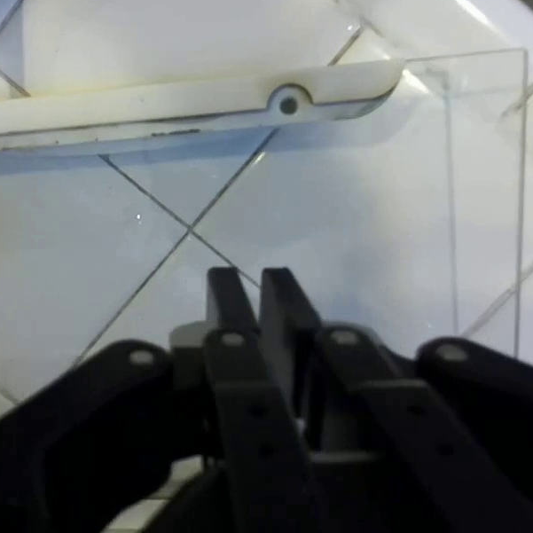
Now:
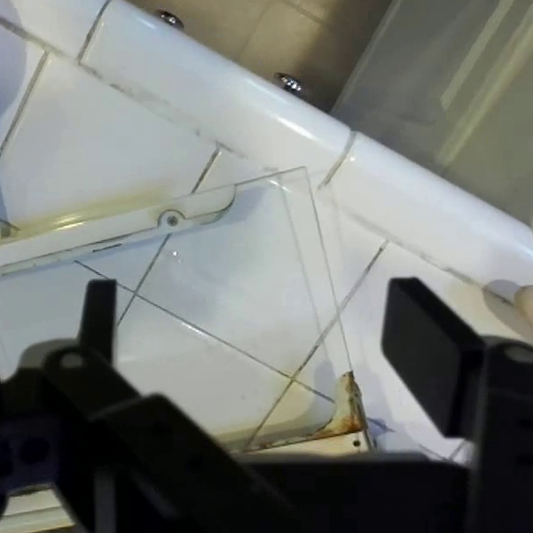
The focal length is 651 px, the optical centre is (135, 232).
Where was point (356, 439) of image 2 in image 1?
hidden
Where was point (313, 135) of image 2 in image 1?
[508, 34]
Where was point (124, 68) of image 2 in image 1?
out of view
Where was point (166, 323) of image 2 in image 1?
hidden
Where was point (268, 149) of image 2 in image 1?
[438, 42]
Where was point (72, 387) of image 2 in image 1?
on the gripper
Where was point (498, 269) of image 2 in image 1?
out of view
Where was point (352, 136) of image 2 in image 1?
out of view
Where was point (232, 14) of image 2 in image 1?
hidden
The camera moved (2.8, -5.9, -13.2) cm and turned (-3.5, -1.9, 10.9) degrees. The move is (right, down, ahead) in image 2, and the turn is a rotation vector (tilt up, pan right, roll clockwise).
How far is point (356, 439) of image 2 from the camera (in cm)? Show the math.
In image 1: hidden, so can't triangulate
Estimated depth ≈ 36.7 cm
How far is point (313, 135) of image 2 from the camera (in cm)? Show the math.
In image 1: (508, 34)
Lens distortion: small
Without the rotation = (508, 34) rotated by (3.5, 1.9, -10.9) degrees = (496, -87)
Parallax in y = -87 - 135 = -222 px
Pixels from centre = -87 - 232 = -319 px
Depth = (focal length × move down - pixels from centre × move ahead) / parallax = (651 × (-5.9) - (-319) × (-13.2)) / (-222) = (-3840.9 - 4210.8) / (-222) = -8051.7 / (-222) = 36.3 cm
